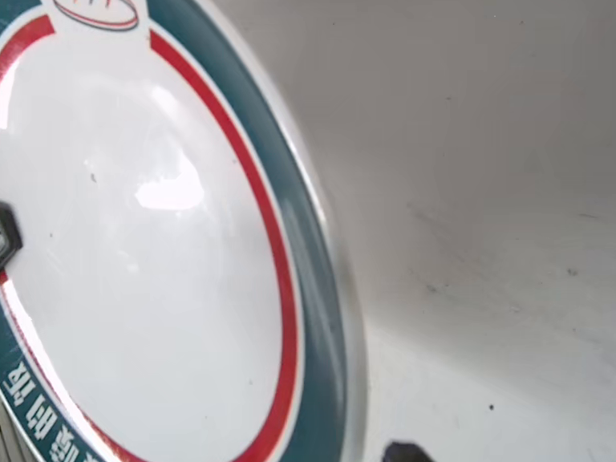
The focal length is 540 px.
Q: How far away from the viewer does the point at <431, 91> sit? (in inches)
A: The point at <431, 91> sits about 10.4 in away.
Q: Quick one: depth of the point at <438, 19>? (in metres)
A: Close to 0.266 m.
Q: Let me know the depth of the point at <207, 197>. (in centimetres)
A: Depth: 14.1 cm.
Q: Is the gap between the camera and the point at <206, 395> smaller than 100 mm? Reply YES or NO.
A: NO
